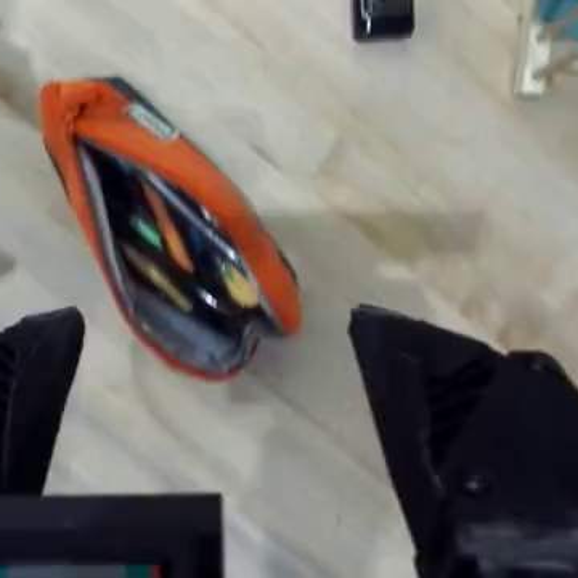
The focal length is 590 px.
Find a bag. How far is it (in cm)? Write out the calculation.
Position in the image: (196, 270)
Opposite edges: (68, 82), (250, 355)
Size in pixels = √((250 - 68)² + (355 - 82)²) = 328 px
True size ≈ 21.5 cm
Depth = focal length · true size / size in pixels = 590 · 21.5 / 328 = 38.7 cm
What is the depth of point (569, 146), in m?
0.417
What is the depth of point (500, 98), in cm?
41.7
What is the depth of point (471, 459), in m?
0.114
